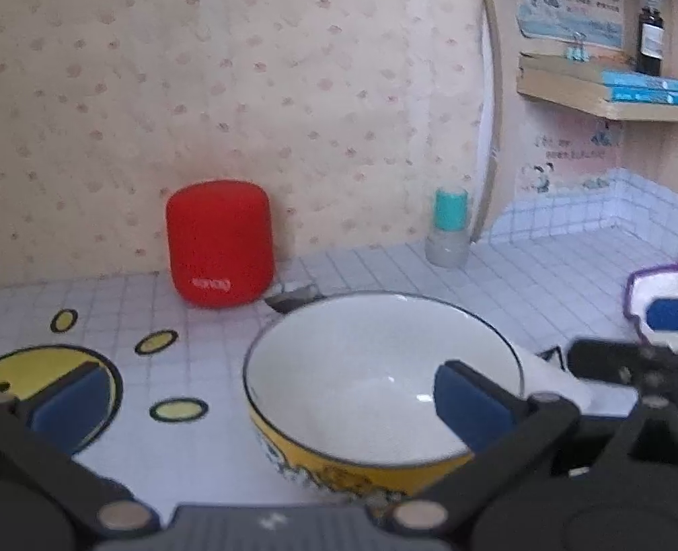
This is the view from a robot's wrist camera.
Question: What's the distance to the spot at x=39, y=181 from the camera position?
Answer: about 34.4 centimetres

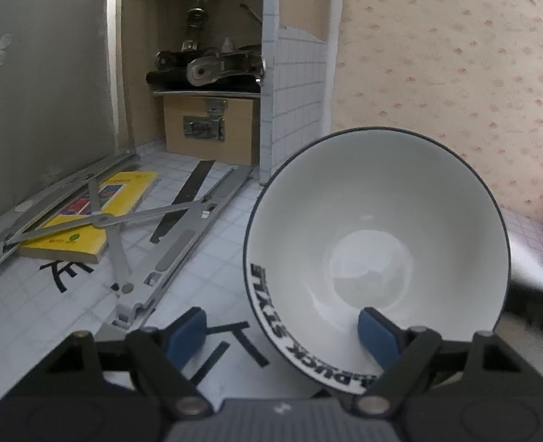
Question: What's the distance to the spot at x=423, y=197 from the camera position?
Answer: about 13.5 centimetres

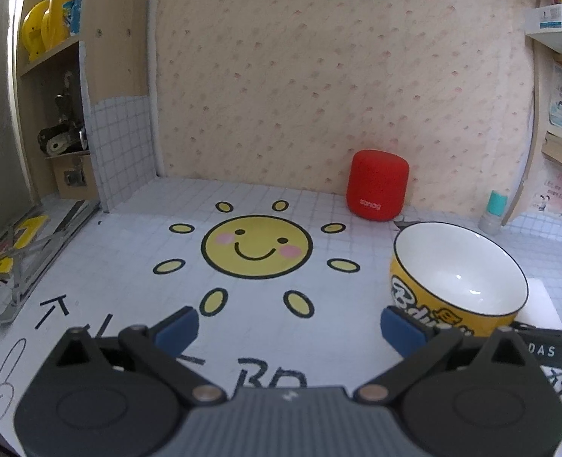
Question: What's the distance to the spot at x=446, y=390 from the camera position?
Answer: about 4.9 centimetres

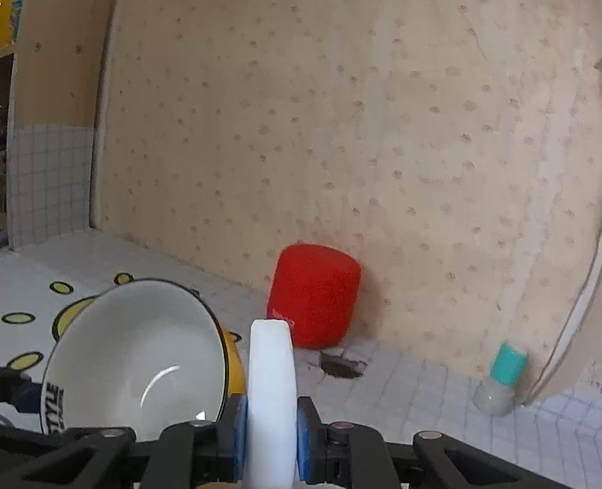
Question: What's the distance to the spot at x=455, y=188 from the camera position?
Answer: about 34.2 centimetres

